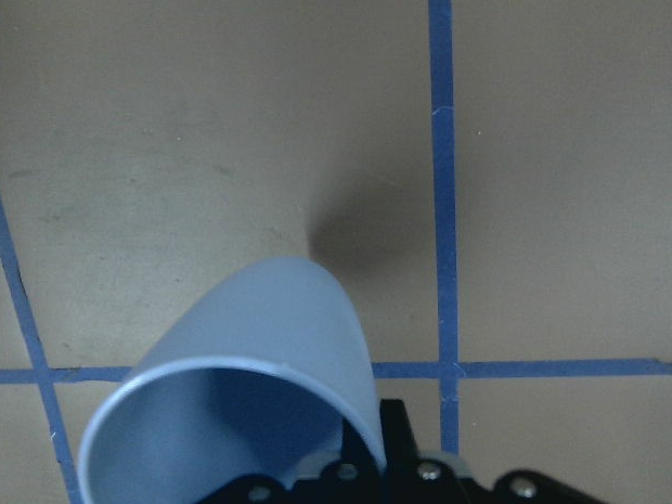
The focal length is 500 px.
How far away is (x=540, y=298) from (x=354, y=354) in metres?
0.138

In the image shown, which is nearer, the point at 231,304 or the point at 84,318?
the point at 231,304

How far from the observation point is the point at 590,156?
23.0 cm

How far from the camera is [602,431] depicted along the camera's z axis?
271 mm

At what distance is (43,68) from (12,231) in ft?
0.293

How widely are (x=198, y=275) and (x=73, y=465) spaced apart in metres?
0.161

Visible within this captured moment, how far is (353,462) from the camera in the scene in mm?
119

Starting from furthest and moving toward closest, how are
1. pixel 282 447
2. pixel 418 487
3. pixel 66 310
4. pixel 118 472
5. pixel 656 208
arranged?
pixel 66 310 > pixel 656 208 > pixel 282 447 > pixel 118 472 > pixel 418 487

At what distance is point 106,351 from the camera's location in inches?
11.35

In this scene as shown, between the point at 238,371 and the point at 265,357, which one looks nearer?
the point at 265,357

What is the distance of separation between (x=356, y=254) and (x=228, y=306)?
0.375ft

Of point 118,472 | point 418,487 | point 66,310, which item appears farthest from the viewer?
point 66,310

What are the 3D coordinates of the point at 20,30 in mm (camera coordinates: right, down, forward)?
(-152, -106, 240)

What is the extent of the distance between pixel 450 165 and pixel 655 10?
105 mm

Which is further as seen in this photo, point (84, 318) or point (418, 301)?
point (84, 318)

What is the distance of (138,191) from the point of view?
0.846ft

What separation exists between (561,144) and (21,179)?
0.886ft

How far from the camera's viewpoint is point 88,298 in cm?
27.9

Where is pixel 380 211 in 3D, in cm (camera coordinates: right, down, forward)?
(2.2, -2.0, 24.8)

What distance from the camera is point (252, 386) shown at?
200mm

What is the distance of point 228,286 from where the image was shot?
17.1cm

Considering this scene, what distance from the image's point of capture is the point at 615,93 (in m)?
0.221

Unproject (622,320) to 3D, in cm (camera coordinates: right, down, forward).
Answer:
(14.3, 3.4, 25.1)
